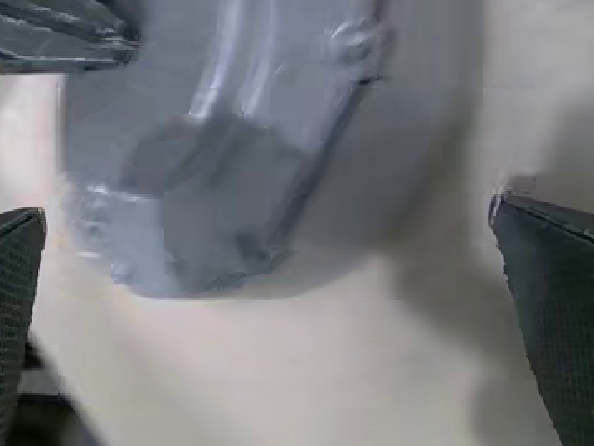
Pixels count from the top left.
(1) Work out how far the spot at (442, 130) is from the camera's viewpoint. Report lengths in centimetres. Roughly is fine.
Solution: 13 cm
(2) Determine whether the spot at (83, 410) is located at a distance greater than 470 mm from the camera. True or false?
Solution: false
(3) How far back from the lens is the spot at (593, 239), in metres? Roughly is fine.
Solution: 0.08 m
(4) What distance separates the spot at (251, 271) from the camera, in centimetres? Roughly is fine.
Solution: 11 cm
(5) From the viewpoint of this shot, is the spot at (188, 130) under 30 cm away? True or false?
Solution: true
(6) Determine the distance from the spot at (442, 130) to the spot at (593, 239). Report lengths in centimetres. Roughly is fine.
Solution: 5 cm
